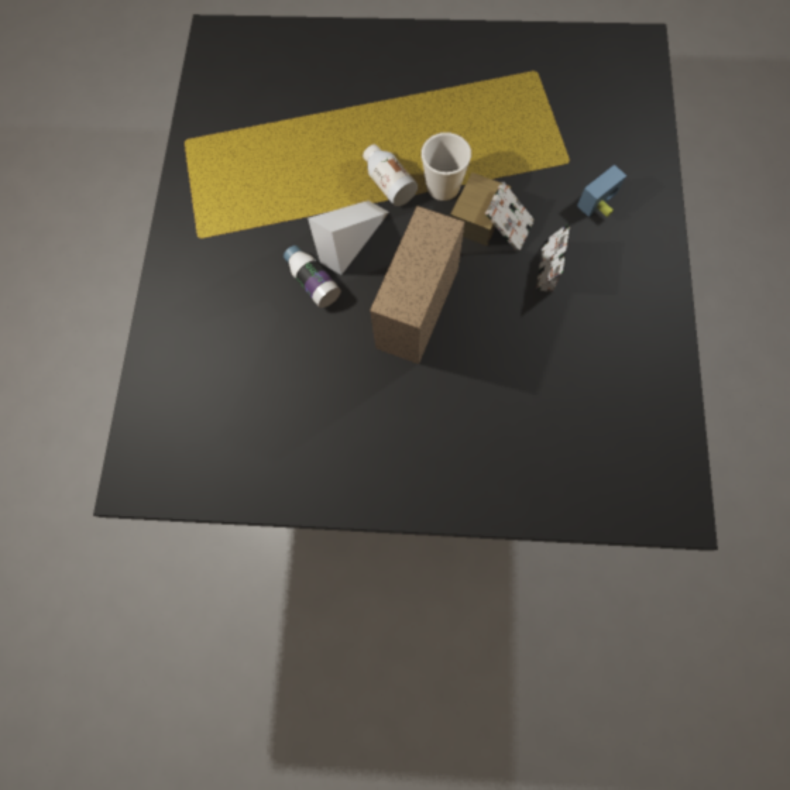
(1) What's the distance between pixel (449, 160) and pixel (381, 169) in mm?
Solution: Approx. 117 millimeters
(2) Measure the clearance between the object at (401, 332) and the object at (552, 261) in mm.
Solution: Approx. 130 millimeters
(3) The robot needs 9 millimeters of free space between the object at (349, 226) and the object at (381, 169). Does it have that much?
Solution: Yes
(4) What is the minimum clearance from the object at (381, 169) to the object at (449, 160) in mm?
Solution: Approx. 17 millimeters
